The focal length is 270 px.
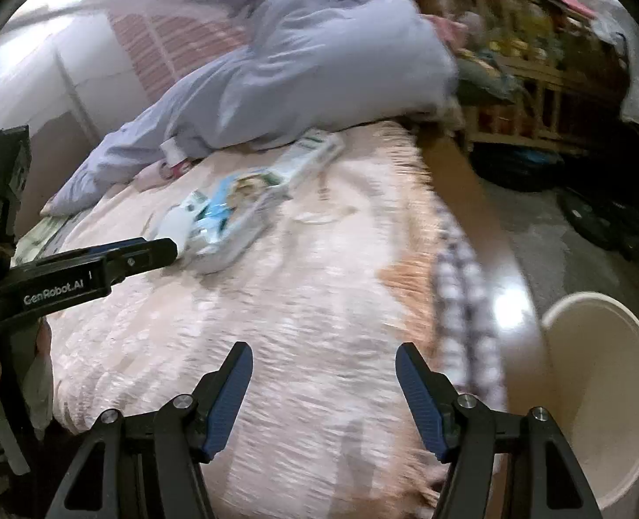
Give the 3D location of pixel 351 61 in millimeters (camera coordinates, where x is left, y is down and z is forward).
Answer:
(-40, -249, 271)

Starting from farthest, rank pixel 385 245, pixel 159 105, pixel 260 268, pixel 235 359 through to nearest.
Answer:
pixel 159 105
pixel 260 268
pixel 385 245
pixel 235 359

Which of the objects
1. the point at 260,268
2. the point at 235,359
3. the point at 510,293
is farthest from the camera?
the point at 260,268

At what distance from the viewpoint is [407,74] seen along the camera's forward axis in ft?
0.90

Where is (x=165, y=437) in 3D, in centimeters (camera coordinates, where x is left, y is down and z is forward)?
(4.3, 4.8, 5.4)

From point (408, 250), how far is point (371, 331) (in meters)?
0.08

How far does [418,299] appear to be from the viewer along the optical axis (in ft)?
0.56

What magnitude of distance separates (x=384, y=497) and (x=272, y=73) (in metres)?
0.46

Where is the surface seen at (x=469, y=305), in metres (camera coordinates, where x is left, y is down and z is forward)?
(-0.097, 0.029, 0.154)

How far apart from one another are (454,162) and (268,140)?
0.958 feet

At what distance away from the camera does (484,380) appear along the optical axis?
12.1cm

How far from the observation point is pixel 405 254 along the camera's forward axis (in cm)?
20.9

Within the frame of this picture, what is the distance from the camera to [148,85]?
120.1 cm

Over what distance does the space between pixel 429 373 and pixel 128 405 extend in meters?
0.25

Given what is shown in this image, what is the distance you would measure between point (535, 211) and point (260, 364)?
108.9 centimetres

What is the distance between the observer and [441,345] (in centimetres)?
14.4

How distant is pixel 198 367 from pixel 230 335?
0.126 ft

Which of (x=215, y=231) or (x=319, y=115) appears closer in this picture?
(x=215, y=231)

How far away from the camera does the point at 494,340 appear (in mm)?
134

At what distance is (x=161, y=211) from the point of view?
0.48 meters

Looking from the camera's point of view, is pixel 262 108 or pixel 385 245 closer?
pixel 385 245

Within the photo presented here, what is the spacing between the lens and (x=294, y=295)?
0.700ft
